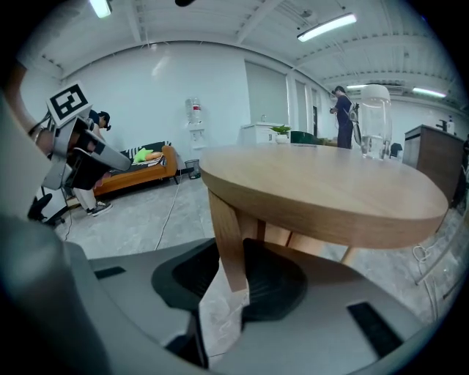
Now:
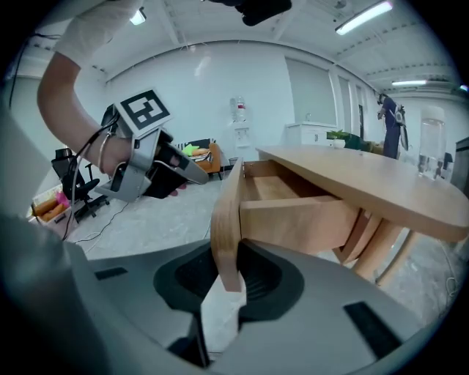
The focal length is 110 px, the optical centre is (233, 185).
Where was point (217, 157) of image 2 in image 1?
[171, 161]
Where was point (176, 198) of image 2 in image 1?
[129, 209]
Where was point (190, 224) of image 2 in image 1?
[143, 234]
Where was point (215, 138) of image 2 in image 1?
[170, 141]
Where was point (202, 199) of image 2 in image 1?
[156, 206]
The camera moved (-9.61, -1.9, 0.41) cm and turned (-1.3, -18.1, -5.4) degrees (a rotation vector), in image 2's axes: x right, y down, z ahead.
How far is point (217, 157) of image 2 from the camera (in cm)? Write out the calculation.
In image 1: (171, 161)
Lens distortion: too large to triangulate
Estimated depth ≈ 141.2 cm
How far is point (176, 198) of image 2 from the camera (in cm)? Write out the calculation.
In image 1: (129, 209)
Lens distortion: too large to triangulate
Estimated depth ≈ 107.4 cm
